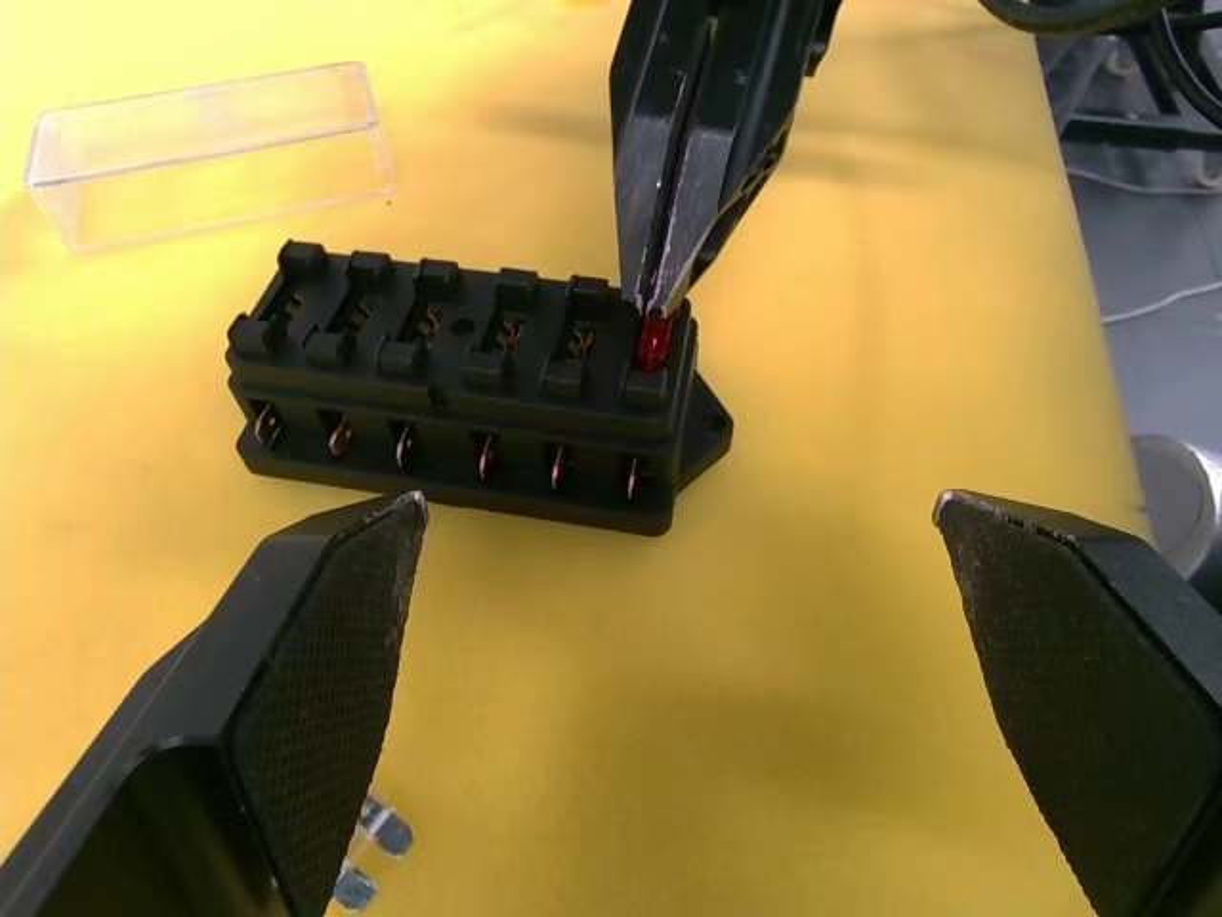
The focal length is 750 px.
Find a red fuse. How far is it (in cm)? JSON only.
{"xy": [652, 342], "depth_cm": 13.7}
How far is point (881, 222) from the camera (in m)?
0.211
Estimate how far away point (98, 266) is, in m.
0.209
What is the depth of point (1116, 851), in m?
0.066
